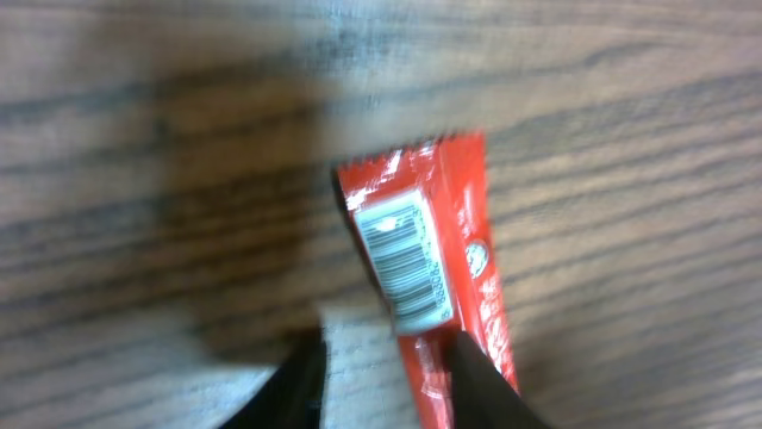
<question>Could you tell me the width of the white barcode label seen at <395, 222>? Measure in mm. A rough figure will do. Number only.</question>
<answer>16</answer>
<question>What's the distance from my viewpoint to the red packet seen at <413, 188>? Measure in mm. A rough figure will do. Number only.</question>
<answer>90</answer>
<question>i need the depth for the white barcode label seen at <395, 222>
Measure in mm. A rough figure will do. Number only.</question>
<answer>90</answer>
